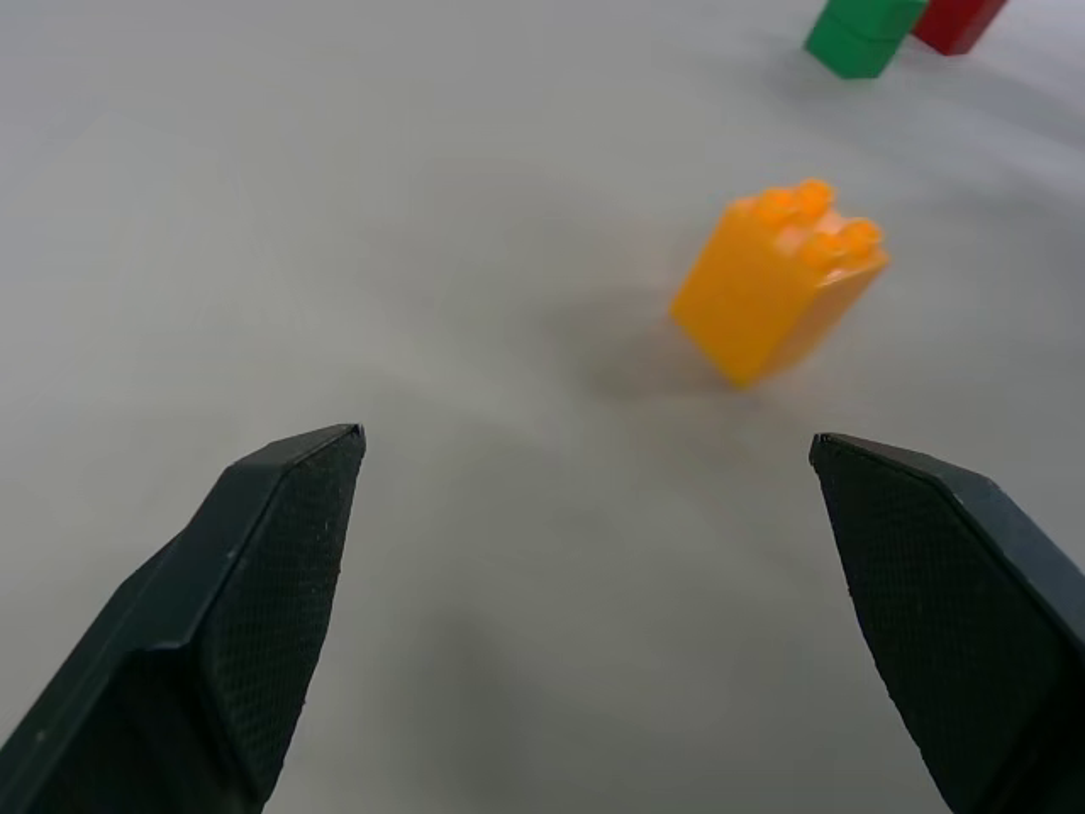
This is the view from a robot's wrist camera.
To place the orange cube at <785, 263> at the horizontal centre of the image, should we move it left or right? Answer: left
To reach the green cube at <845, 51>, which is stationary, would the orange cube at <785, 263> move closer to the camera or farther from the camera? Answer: farther
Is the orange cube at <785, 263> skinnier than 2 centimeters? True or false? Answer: false
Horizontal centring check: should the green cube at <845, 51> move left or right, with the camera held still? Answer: left
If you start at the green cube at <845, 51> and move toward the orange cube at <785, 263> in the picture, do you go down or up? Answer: down
